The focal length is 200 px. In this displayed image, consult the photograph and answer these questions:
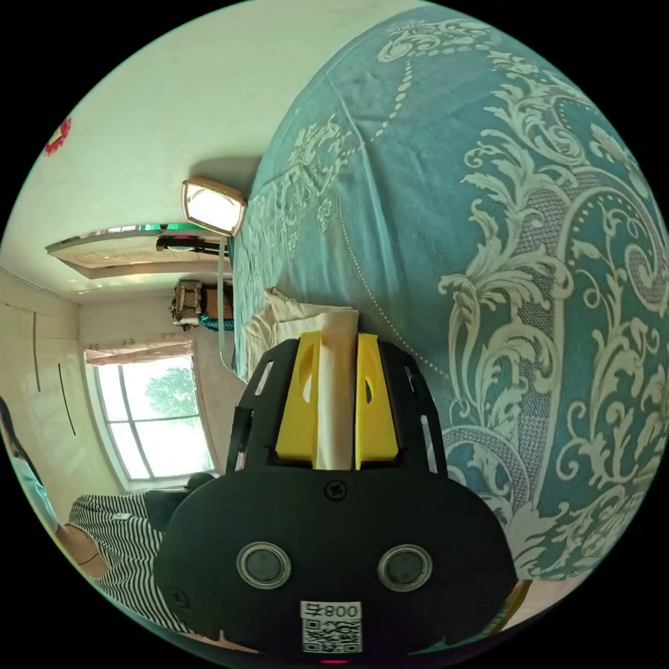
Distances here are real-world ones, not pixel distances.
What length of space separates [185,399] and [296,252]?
160.98 inches

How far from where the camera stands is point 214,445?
304.3 cm

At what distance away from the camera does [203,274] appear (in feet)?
6.81

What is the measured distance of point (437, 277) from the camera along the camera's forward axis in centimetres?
13.2

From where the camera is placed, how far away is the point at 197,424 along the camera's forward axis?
3.06 metres

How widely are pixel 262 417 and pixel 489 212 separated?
0.18 m

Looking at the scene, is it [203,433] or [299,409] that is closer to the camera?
[299,409]

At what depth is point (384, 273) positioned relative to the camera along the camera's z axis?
177mm

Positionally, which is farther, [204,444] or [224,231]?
[204,444]

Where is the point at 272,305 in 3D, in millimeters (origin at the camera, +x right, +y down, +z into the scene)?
(-143, -84, 421)

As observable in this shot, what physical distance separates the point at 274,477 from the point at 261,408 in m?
0.03

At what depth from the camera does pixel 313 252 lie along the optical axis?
0.960 feet

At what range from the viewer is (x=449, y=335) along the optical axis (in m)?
0.13

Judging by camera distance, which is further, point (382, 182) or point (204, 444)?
point (204, 444)

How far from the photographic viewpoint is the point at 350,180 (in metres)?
0.20

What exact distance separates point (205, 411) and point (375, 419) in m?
4.07

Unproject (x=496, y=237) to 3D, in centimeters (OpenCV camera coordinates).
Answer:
(10.3, -6.8, 9.1)

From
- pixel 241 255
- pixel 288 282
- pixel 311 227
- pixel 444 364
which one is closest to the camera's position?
pixel 444 364

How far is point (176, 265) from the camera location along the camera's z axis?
70.58 inches

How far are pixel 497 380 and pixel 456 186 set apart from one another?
0.469 ft

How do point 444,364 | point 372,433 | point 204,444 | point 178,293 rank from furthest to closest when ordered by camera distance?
1. point 204,444
2. point 178,293
3. point 444,364
4. point 372,433

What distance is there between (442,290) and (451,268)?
0.02 metres

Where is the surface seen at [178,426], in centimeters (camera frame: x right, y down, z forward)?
(-307.5, 161.7, 284.3)
